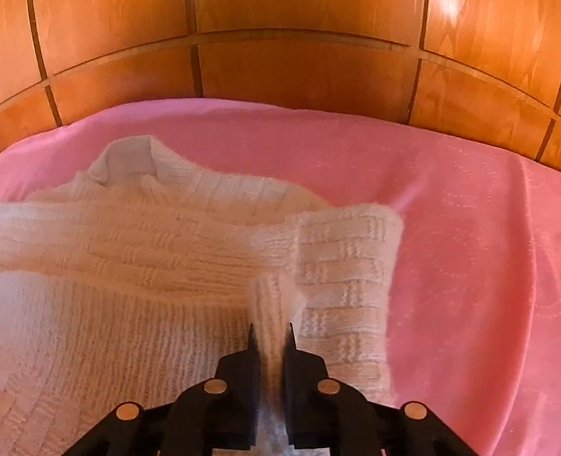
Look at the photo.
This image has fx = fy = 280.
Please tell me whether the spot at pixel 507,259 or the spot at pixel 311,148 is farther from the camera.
spot at pixel 311,148
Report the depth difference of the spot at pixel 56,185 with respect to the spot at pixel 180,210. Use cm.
8.2
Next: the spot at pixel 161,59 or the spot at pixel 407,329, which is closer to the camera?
spot at pixel 407,329
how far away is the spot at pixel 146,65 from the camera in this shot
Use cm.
42.7
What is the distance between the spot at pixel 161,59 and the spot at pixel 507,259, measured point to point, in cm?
59.0
